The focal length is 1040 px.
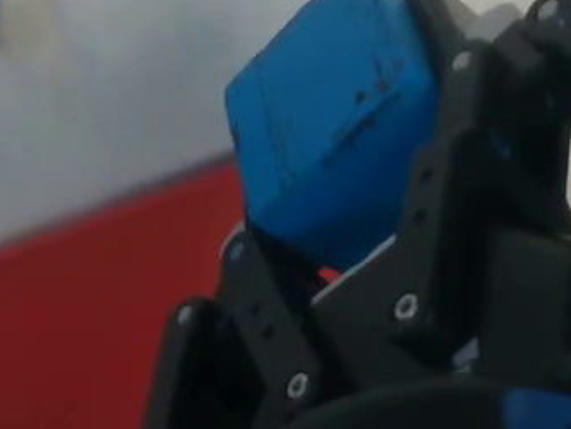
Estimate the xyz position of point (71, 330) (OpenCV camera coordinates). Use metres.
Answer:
(-0.088, 0.048, 0.422)

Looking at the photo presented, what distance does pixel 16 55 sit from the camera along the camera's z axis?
14.00 inches

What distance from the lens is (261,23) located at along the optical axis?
0.364 metres

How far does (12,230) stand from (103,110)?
0.062m

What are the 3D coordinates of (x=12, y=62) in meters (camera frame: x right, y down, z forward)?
(-0.094, -0.053, 0.357)

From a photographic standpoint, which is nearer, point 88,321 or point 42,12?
point 42,12

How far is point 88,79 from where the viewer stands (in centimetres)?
36.5

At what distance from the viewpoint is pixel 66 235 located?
392 millimetres

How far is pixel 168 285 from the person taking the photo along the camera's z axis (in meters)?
0.417

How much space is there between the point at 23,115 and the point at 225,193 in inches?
3.17

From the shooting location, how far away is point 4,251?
0.394 m

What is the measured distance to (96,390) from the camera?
44.2cm

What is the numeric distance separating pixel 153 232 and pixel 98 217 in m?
0.022

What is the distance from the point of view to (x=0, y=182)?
1.251ft

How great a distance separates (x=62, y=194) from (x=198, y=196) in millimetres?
51

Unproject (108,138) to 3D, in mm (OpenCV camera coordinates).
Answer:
(-65, -28, 379)

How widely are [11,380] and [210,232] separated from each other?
10.9 centimetres

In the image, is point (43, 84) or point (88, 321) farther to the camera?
point (88, 321)

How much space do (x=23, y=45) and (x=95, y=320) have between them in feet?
0.400

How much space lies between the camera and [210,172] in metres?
0.393
